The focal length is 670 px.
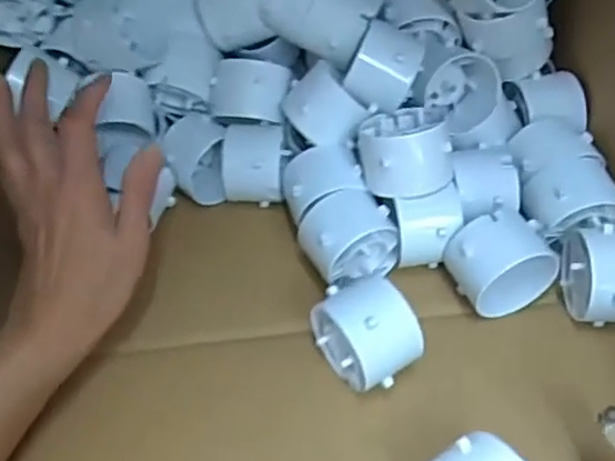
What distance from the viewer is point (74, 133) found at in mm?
340

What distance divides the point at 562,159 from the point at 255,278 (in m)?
0.200

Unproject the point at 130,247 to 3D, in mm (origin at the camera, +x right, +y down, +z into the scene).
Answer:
(-91, 9, 344)

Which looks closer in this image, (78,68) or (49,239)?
(49,239)

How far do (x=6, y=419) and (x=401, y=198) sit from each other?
0.229m

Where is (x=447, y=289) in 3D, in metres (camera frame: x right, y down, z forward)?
(0.081, 0.034, 0.390)

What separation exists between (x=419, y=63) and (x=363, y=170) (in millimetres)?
70

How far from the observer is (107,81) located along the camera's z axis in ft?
1.165

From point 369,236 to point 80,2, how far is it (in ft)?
0.737

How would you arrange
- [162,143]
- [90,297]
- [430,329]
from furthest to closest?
1. [162,143]
2. [430,329]
3. [90,297]

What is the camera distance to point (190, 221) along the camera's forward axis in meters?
0.430

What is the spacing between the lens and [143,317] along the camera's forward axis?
0.391 meters

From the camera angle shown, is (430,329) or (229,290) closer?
(430,329)

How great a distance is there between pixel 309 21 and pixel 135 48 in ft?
0.355

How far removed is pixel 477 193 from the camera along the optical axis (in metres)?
0.383

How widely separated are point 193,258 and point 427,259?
14.6 centimetres

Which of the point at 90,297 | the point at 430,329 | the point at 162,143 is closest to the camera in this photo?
the point at 90,297

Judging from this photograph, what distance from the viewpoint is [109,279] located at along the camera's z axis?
0.339 metres

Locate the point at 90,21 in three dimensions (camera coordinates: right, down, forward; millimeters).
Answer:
(-131, -126, 403)

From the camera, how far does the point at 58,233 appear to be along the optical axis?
13.39 inches

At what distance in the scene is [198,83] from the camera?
432 millimetres

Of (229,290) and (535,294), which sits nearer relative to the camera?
(535,294)

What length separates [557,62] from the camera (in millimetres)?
447
